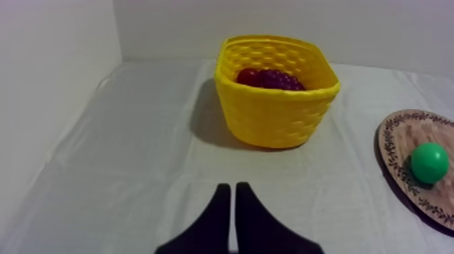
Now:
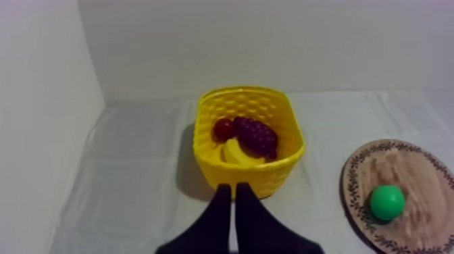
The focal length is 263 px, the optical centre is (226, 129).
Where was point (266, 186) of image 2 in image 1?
[295, 127]
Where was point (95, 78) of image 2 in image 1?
[115, 30]
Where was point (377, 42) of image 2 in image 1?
[407, 19]
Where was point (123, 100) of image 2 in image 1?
[142, 57]
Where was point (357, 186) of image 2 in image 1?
[394, 147]
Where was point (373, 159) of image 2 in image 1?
[408, 125]
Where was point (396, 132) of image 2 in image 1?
[428, 107]
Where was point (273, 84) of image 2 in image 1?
hidden
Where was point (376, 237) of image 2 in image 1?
[420, 200]
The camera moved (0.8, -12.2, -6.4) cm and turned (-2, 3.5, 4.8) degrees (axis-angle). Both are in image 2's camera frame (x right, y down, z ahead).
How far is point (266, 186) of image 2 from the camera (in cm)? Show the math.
Same point in image 1: (295, 127)
Lens distortion: small
Corrected for the turn = (295, 127) rotated by (2, -3.5, -4.8) degrees = (277, 113)
Shift in y = 113 - 186 = -73 px
Pixels from centre = 113 - 129 = -16 px
Depth = (focal length * move down - pixels from centre * move ahead) / shift = (263 * (-12.2) - (-16) * (-6.4)) / (-73) = (-3208.6 - 102.4) / (-73) = -3311 / (-73) = 45.4 cm
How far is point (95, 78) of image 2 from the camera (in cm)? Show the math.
Same point in image 1: (115, 30)
Lens distortion: too large to triangulate
Depth: about 68.4 cm
